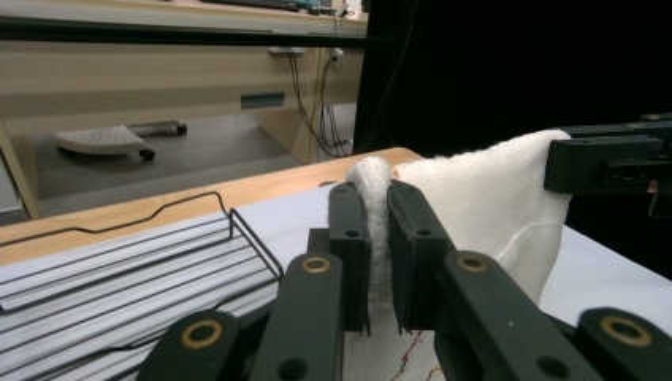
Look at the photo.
Camera-wise, the point at column 354, row 218 or the point at column 151, row 113, which is closer? Reply in plain English.
The point at column 354, row 218, I think.
Give the depth of the point at column 46, row 172 relative to the camera. Use metres. Round it. Reply in plain English.
Around 1.5 m.
I wonder if the point at column 322, row 180 is further away from the camera than the point at column 408, row 145. Reply YES or NO.
NO.
